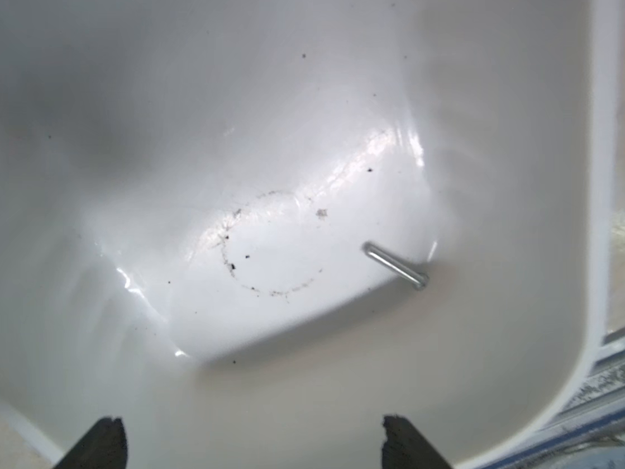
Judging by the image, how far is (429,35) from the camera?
0.419 feet

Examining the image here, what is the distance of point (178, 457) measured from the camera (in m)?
0.147

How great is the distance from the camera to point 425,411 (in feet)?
0.491

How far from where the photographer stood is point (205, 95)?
0.125 meters

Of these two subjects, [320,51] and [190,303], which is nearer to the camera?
[320,51]

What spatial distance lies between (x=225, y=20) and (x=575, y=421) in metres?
0.282

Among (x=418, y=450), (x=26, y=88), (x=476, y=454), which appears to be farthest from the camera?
(x=476, y=454)

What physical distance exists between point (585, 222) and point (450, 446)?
8.5cm

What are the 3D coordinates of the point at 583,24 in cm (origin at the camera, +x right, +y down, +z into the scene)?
(5.0, -3.7, 7.7)

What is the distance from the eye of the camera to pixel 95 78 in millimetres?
115

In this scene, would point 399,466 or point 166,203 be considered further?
point 166,203

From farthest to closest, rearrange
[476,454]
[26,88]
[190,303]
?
[190,303] > [476,454] > [26,88]

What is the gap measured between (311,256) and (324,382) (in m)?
0.053

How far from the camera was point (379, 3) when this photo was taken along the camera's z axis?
0.125 m

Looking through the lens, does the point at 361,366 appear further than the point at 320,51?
Yes

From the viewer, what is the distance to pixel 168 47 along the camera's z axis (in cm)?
11.6

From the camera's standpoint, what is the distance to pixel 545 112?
3.71 inches

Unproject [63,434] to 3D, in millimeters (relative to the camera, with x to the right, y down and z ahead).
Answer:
(-75, 56, 105)

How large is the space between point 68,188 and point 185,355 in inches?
3.51

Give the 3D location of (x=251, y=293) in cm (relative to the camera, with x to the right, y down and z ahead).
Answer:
(-2.8, 2.4, 16.6)

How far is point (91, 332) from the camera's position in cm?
13.6

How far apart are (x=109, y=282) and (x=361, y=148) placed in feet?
0.374

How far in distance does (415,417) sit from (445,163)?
0.295 ft
